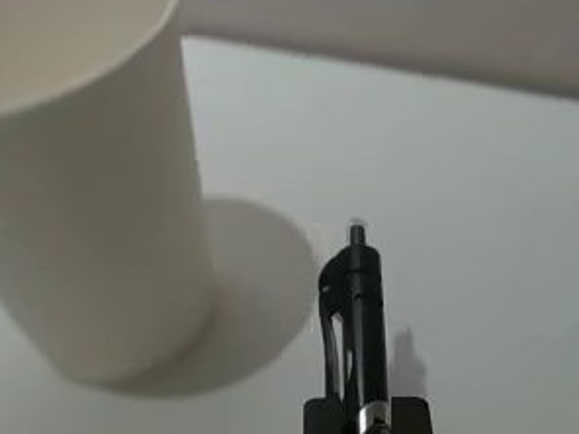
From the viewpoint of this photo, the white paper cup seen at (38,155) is 17.8 cm away.
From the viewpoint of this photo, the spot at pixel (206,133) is 34.5 cm away.
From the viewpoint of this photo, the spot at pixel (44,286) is 21.2 cm away.
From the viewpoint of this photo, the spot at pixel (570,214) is 28.0 cm away.
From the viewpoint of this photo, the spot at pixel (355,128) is 33.6 cm away.
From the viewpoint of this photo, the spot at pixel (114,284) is 21.7 cm away.
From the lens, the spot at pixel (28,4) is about 23.1 cm away.
